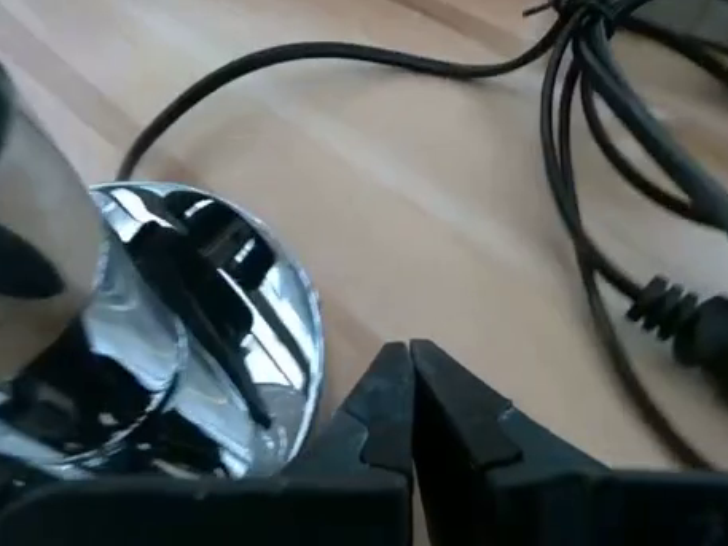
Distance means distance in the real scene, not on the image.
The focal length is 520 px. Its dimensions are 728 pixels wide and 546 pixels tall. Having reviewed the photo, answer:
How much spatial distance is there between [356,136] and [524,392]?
0.095 metres

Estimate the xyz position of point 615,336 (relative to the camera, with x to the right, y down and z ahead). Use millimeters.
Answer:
(59, 15, 121)

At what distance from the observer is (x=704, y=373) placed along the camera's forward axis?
0.116 m

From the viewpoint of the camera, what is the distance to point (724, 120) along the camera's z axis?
16.2 cm

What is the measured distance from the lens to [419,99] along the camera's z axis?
176mm

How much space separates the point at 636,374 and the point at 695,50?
12.7cm

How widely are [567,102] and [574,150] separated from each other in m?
0.018

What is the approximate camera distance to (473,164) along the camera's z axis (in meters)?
0.156

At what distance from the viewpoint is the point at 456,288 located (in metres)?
0.133

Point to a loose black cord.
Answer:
(633, 171)

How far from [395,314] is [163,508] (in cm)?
9.8

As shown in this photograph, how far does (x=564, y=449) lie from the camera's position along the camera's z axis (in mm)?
62

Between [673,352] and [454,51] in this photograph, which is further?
[454,51]

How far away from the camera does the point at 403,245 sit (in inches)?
5.57

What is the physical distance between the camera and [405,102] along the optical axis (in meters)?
0.175

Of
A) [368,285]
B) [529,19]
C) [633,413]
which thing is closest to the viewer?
[633,413]

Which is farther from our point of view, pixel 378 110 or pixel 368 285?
pixel 378 110

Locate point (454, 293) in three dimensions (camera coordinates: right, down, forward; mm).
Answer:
(23, 5, 132)
